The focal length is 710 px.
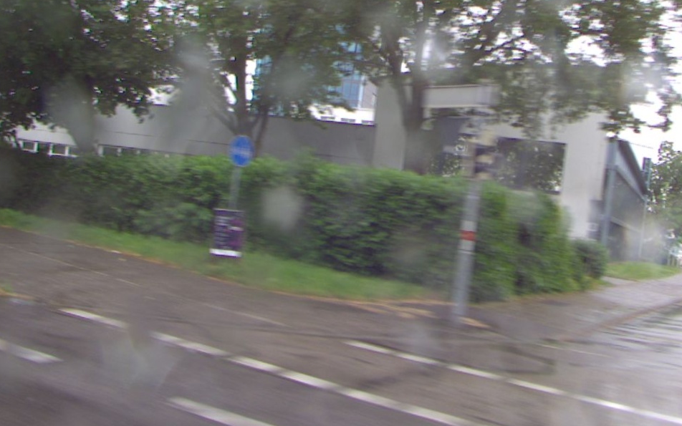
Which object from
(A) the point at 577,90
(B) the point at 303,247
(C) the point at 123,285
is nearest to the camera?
(C) the point at 123,285

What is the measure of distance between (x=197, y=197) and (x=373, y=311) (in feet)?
26.4

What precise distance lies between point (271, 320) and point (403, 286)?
4639mm

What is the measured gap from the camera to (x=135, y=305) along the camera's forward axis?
31.7ft

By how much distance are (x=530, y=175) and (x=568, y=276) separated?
14313 millimetres

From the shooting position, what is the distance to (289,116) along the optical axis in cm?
3138

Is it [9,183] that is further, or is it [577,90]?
[9,183]

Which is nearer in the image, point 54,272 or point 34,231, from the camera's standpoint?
point 54,272

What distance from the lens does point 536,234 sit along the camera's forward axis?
17.2 m

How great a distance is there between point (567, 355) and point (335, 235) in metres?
6.83

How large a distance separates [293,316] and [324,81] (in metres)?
19.0

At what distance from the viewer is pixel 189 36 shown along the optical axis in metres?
20.0

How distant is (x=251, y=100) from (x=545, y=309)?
18257mm

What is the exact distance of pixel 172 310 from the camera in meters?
9.69

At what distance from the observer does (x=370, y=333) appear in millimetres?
9651

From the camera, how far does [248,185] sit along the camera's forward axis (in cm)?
1731

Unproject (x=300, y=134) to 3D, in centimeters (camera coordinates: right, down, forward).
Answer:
(-212, -400, 3768)

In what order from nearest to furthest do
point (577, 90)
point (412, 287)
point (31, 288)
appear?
point (31, 288) → point (412, 287) → point (577, 90)

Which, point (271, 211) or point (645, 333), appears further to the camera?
point (271, 211)

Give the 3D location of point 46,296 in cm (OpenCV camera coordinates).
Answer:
(-399, 109, 970)

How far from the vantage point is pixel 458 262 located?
14188mm

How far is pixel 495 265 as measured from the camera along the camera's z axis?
14.6 metres

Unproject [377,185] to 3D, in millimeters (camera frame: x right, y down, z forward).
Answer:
(784, -575, 15279)
